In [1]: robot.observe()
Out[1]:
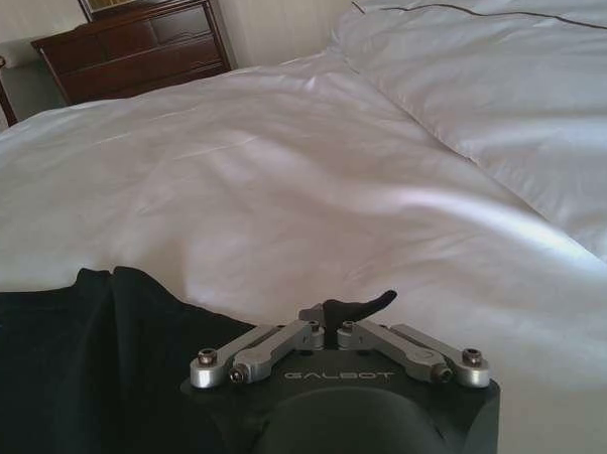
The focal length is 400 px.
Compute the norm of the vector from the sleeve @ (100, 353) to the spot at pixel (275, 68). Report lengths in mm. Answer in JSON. {"estimate_mm": 1084}
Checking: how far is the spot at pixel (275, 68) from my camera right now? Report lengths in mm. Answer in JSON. {"estimate_mm": 1199}
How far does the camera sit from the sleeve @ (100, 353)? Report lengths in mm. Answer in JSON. {"estimate_mm": 282}
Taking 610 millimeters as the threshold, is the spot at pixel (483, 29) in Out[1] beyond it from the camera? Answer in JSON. {"estimate": false}
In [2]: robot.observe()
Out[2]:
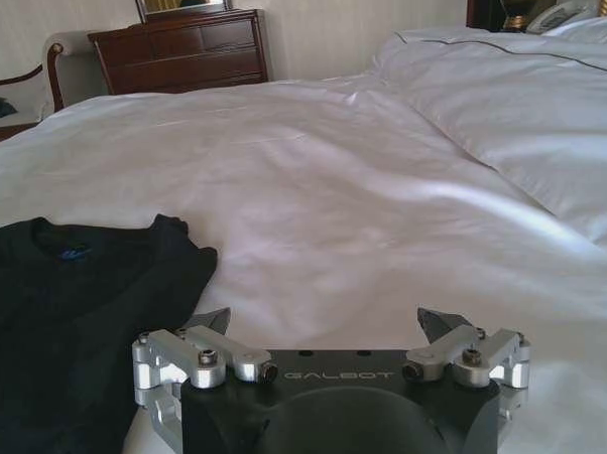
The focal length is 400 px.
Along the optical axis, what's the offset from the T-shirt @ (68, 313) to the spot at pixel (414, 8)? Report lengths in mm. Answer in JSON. {"estimate_mm": 2616}
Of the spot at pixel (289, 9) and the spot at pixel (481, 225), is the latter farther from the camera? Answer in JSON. {"estimate": false}
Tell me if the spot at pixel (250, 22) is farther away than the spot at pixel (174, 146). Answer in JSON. {"estimate": true}
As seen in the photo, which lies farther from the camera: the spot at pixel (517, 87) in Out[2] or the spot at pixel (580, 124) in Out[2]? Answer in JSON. {"estimate": "spot at pixel (517, 87) in Out[2]"}
